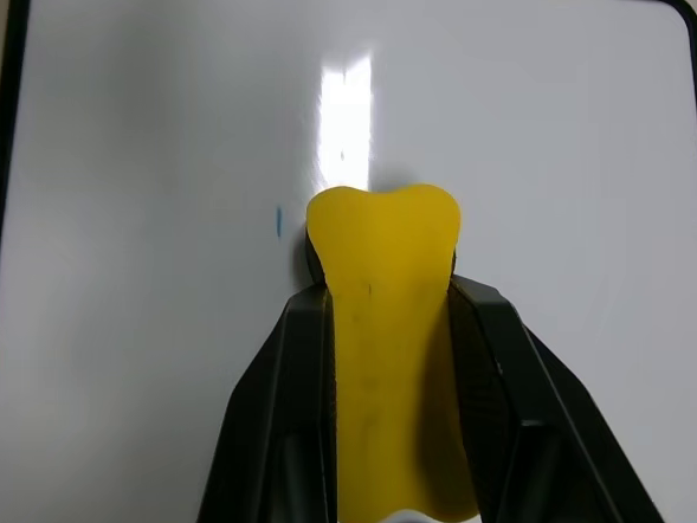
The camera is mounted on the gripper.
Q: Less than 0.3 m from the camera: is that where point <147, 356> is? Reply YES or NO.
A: YES
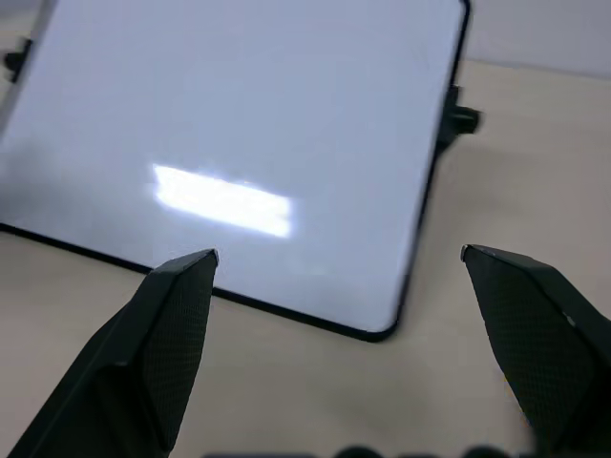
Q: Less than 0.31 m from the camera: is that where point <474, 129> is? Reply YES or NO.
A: YES
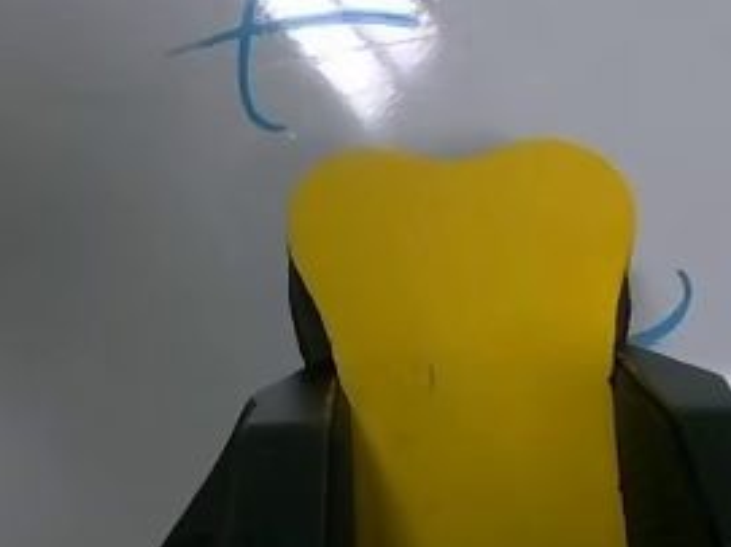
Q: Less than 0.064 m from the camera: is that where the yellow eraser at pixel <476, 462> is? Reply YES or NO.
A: NO
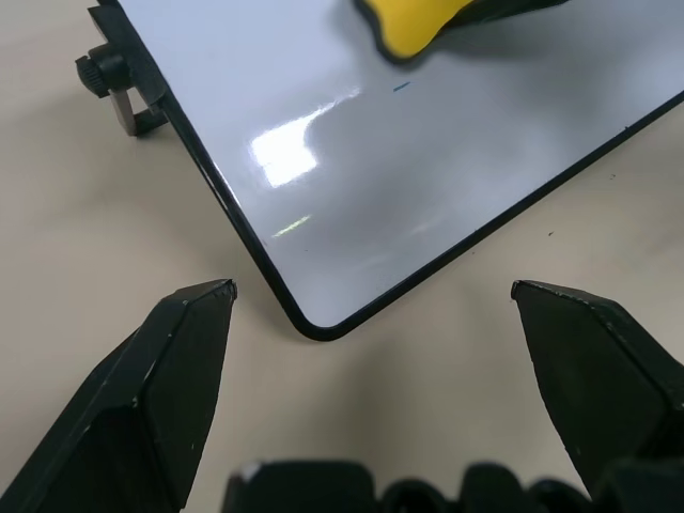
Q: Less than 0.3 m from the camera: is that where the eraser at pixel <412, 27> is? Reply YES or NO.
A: YES
